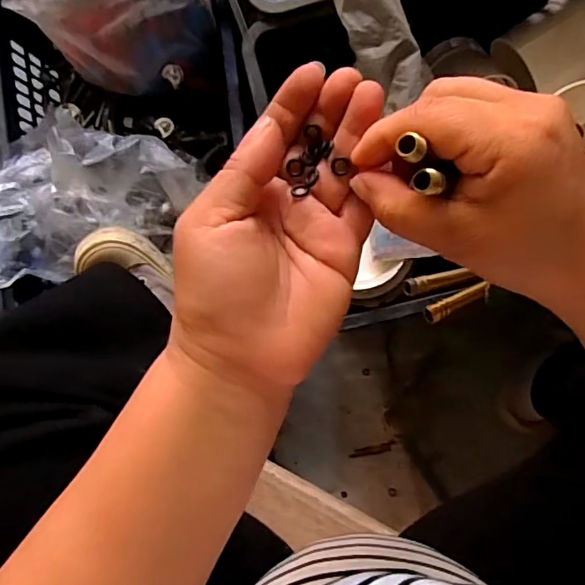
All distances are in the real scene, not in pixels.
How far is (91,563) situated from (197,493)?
49 millimetres

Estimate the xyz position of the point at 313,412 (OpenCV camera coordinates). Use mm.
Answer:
(33, 184, 795)

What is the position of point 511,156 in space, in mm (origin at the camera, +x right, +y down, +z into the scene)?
(78, -48, 178)

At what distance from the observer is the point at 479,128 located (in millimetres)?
182

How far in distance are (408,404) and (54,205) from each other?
22.06 inches

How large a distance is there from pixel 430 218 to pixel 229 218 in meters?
0.081

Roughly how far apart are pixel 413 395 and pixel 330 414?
130 millimetres

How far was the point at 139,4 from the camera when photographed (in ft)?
1.932

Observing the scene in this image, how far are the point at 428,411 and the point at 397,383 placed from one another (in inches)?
2.44

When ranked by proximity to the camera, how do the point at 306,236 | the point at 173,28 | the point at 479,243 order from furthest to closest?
the point at 173,28 > the point at 306,236 > the point at 479,243

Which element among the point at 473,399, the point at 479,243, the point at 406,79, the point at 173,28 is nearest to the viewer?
the point at 479,243

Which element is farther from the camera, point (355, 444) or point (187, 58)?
point (355, 444)

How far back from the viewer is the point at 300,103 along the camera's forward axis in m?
0.233

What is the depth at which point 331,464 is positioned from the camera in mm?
791

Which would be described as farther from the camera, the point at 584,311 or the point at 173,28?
the point at 173,28

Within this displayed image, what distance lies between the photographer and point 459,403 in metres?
0.754

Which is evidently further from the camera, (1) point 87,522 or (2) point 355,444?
(2) point 355,444

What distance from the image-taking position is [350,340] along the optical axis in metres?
0.786

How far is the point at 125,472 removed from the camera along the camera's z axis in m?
0.217

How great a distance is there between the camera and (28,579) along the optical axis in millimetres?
220

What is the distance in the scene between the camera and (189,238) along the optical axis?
0.677ft

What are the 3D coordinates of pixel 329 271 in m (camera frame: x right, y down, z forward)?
(0.017, -0.009, 0.229)
